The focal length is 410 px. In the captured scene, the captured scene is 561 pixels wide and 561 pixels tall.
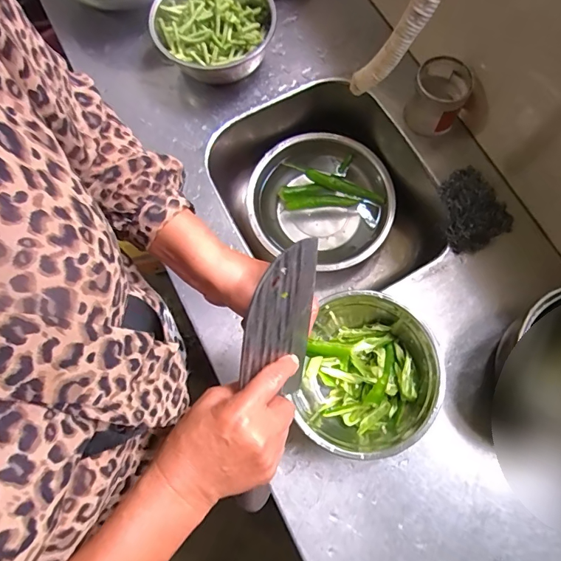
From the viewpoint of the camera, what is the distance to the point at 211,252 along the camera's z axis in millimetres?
380

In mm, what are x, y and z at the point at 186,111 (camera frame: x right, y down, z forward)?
(-156, -283, 697)

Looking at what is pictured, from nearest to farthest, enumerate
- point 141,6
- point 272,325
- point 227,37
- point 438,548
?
1. point 272,325
2. point 438,548
3. point 227,37
4. point 141,6

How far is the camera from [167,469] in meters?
0.331

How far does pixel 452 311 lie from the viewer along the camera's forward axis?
0.585m

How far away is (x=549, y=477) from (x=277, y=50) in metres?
0.771

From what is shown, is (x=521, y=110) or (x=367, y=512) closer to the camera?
(x=367, y=512)

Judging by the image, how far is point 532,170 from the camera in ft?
1.926

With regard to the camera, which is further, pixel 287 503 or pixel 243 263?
pixel 287 503

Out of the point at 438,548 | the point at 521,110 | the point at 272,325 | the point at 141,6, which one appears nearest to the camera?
the point at 272,325

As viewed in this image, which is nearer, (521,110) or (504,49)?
(504,49)

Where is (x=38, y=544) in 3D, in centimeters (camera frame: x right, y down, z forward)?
(-11.4, 12.5, 20.9)

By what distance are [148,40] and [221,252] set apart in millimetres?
541

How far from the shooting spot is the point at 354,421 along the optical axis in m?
0.532

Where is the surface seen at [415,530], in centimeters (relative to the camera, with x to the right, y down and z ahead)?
(17.0, 31.2, 51.9)

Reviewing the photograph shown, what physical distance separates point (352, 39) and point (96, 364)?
28.74 inches

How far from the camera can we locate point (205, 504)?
1.115ft

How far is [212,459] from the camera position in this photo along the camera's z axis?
327mm

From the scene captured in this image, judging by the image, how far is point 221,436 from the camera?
324mm

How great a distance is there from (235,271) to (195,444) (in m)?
0.146

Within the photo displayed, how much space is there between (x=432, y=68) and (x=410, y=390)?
0.524 metres

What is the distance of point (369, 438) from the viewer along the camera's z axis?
1.751 feet

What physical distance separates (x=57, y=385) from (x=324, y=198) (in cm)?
61.8
